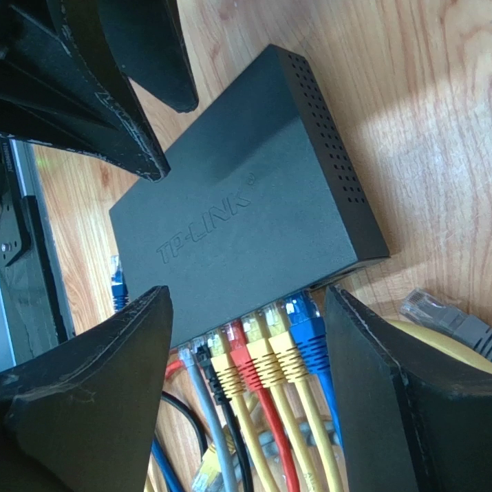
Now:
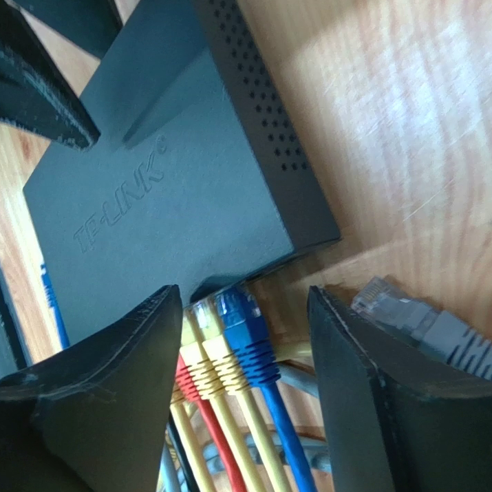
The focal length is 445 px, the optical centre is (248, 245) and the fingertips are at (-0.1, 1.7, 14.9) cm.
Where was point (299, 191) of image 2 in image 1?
[361, 218]
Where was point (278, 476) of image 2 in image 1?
[328, 456]
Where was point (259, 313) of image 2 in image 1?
[318, 314]
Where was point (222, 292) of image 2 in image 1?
[290, 296]
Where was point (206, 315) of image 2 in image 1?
[274, 315]
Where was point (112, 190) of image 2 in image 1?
[200, 213]
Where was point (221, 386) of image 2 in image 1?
[282, 375]
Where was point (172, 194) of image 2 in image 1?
[256, 217]
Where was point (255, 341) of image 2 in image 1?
[317, 335]
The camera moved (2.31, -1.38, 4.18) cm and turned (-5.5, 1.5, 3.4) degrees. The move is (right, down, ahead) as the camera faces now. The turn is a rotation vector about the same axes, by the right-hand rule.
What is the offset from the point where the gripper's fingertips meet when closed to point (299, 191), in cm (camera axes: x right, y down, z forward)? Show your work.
Match in image 1: (361, 218)
Lens distortion: small
Corrected for the turn = (361, 218) rotated by (5.5, -1.5, -3.4) degrees = (347, 169)
Parallax in x = 347 − 299 = 48 px
Pixels from centre = 347 − 248 = 99 px
Depth = (focal length × move right − pixels from centre × move ahead) ÷ parallax = (445 × 2.31 − 99 × 4.18) ÷ 48 = (1027.95 − 413.82) ÷ 48 = 614.13 ÷ 48 = 12.8 cm
Right of the camera = (x − centre x) × depth ÷ focal length = (299 − 248) × 12.8 ÷ 445 = 1.5 cm
Down from the camera = (y − centre y) × depth ÷ focal length = (191 − 245) × 12.8 ÷ 445 = -1.6 cm
Offset = (right, down, depth) − fingertips = (1.5, -1.6, 12.8) − (-0.1, 1.7, 14.9) = (1.6, -3.3, -2.1) cm
Is that point where the fingertips would close? no
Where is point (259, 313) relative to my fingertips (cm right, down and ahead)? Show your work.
Match in image 1: (318, 314)
Lens distortion: small
Corrected for the turn = (318, 314) rotated by (5.5, -1.5, -3.4) degrees = (308, 267)
Parallax in x = 308 − 259 = 49 px
Pixels from centre = 308 − 248 = 60 px
Depth = (focal length × move right − pixels from centre × move ahead) ÷ parallax = (445 × 2.31 − 60 × 4.18) ÷ 49 = (1027.95 − 250.8) ÷ 49 = 777.15 ÷ 49 = 15.9 cm
Right of the camera = (x − centre x) × depth ÷ focal length = (259 − 248) × 15.9 ÷ 445 = 0.4 cm
Down from the camera = (y − centre y) × depth ÷ focal length = (313 − 245) × 15.9 ÷ 445 = 2.4 cm
Offset = (right, down, depth) − fingertips = (0.4, 2.4, 15.9) − (-0.1, 1.7, 14.9) = (0.5, 0.7, 1.0) cm
Is that point where the fingertips would close? maybe
